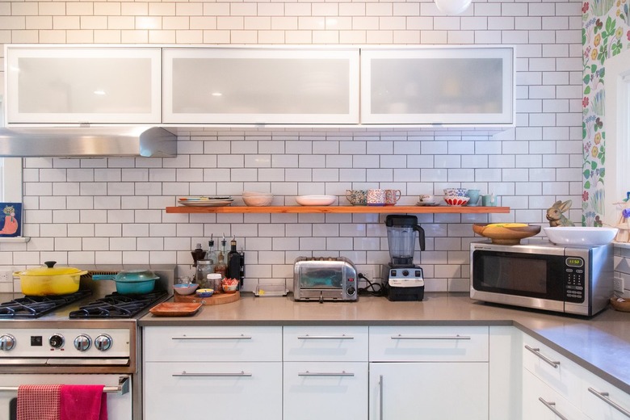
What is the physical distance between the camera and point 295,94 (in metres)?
2.44

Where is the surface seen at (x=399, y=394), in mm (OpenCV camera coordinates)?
(425, 930, 2166)

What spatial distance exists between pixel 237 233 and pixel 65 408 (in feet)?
4.26

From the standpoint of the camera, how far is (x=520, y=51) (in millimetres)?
2781

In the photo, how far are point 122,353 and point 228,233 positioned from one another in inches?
38.3

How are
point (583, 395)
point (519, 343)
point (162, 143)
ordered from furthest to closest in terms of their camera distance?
1. point (162, 143)
2. point (519, 343)
3. point (583, 395)

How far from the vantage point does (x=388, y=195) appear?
261cm

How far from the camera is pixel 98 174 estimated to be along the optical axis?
2.81m

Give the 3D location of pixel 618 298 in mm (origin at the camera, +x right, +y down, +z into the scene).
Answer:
(1615, 471, 2289)

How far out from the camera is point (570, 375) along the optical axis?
5.55 ft

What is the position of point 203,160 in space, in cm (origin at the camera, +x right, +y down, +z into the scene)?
(-73, -32, 281)

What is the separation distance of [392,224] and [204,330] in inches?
48.8

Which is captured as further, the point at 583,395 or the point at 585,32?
the point at 585,32

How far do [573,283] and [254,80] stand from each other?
1.98m

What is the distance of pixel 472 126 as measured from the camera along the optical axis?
2436mm

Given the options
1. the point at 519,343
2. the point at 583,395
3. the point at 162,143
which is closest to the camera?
the point at 583,395

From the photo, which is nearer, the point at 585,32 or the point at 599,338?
the point at 599,338

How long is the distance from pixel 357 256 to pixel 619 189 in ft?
5.12

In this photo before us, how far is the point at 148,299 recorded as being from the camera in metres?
2.50

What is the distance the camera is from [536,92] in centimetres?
279

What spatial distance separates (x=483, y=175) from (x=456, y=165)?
0.19 m

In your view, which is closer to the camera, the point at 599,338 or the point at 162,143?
the point at 599,338

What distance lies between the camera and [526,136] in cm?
280
